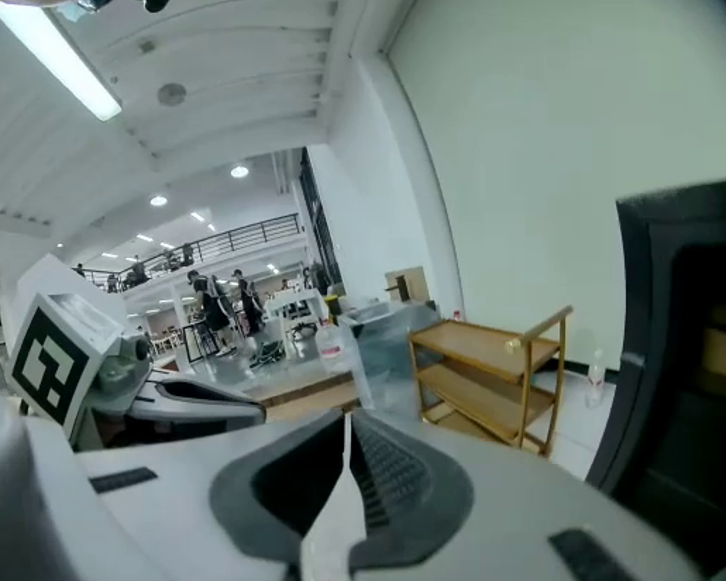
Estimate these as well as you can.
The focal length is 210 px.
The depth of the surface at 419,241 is 1.3 meters.
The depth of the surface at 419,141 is 1.2 meters.
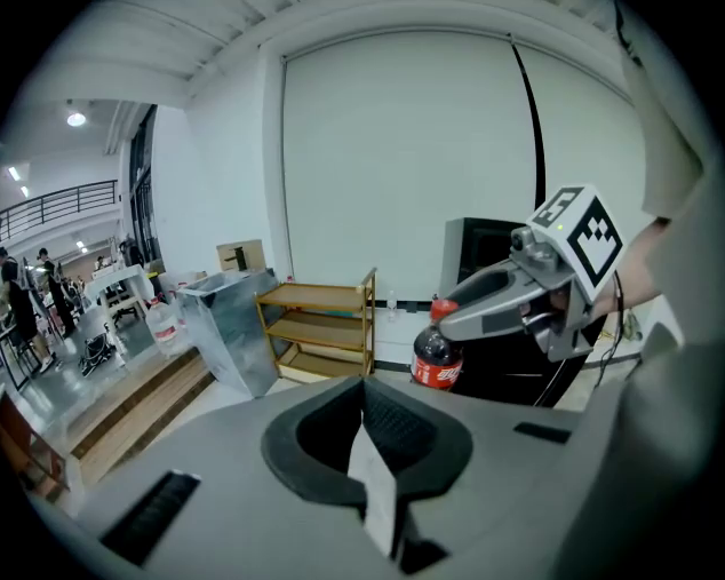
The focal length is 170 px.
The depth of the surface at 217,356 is 0.9 meters.
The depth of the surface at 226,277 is 1.1 meters.
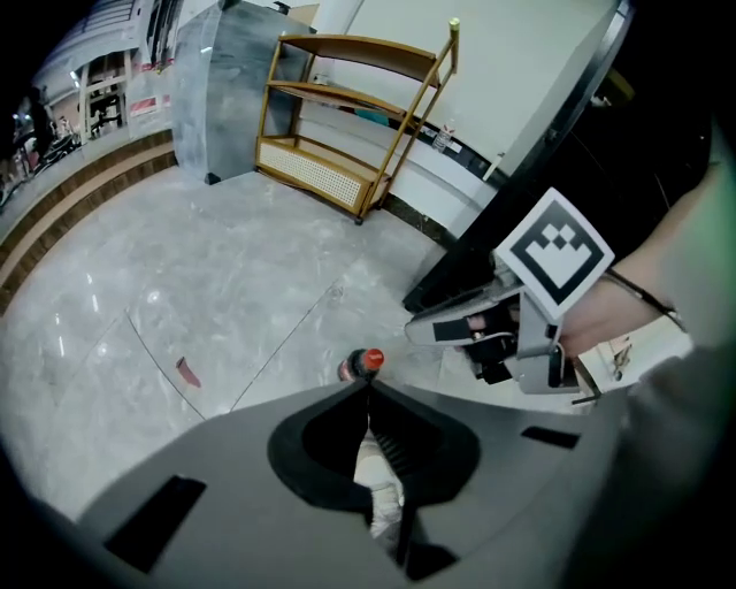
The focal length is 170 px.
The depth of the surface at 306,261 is 0.5 meters.
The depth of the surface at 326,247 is 0.6 meters.
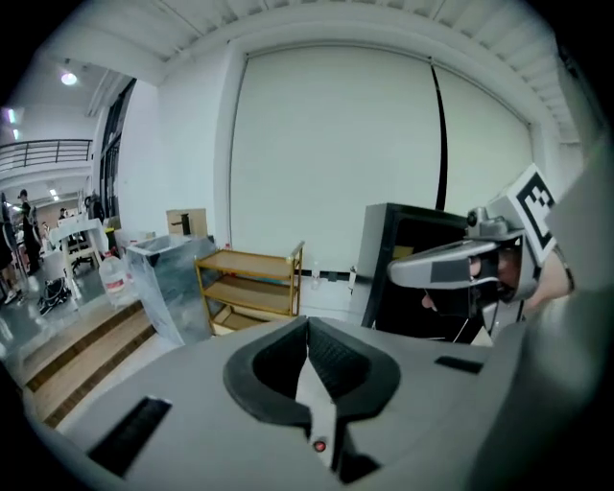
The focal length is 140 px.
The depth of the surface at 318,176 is 1.0 meters.
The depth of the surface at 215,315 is 1.0 meters.
